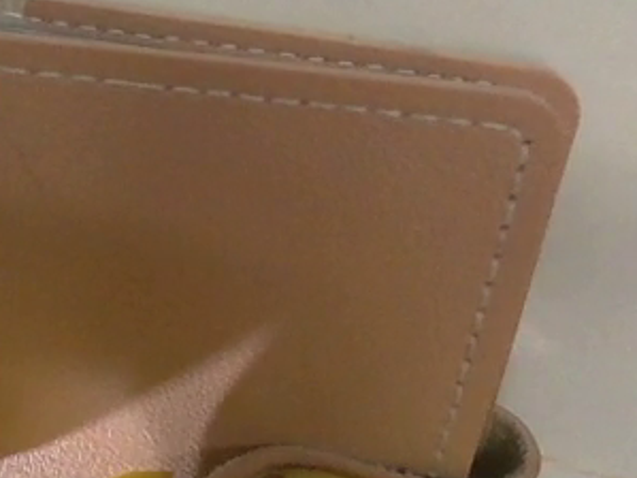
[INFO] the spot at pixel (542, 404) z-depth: 10.6 cm
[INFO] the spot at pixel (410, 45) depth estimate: 8.7 cm
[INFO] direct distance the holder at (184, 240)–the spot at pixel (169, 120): 1.2 cm
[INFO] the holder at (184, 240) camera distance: 7.9 cm
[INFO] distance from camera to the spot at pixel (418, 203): 7.8 cm
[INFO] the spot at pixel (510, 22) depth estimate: 8.7 cm
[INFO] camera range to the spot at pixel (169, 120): 7.4 cm
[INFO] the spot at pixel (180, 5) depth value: 8.7 cm
